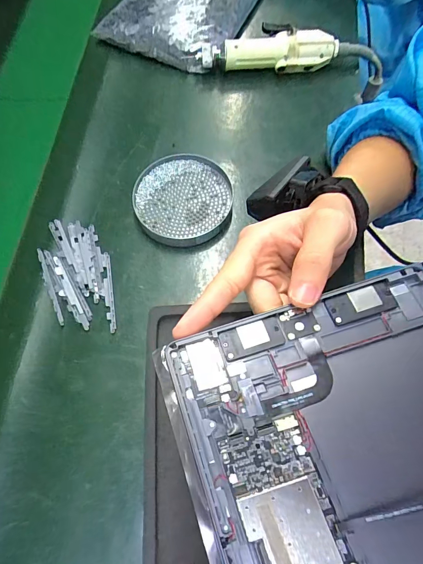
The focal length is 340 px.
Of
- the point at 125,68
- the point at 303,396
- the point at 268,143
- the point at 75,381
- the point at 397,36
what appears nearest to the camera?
the point at 303,396

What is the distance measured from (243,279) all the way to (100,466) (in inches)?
9.03

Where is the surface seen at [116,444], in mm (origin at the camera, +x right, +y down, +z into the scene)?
(-90, 155, 311)

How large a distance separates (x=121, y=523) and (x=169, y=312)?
0.20m

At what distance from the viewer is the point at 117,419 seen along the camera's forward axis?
1.052 ft

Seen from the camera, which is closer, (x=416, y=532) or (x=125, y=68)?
(x=416, y=532)

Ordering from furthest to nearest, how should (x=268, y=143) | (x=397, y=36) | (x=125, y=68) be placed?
(x=397, y=36) > (x=125, y=68) > (x=268, y=143)

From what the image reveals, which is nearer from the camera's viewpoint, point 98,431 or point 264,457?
point 264,457

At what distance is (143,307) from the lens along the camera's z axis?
37.0 cm

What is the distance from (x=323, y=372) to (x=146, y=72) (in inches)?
19.16

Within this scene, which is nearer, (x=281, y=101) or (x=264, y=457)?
(x=264, y=457)

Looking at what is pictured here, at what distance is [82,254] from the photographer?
38.7cm

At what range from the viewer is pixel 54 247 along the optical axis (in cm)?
38.8

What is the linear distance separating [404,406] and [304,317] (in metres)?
0.07

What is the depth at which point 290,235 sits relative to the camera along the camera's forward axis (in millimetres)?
238

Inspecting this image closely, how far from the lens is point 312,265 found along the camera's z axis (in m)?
0.21

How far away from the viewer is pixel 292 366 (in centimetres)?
20.4

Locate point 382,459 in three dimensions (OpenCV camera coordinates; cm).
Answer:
(9.2, 9.7, 18.7)

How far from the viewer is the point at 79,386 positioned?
334 mm

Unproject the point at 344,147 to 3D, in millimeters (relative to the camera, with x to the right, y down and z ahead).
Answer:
(140, -142, 393)

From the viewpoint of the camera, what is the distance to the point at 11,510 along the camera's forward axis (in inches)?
11.25

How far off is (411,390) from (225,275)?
0.417ft

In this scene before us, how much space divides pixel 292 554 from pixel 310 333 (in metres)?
0.11
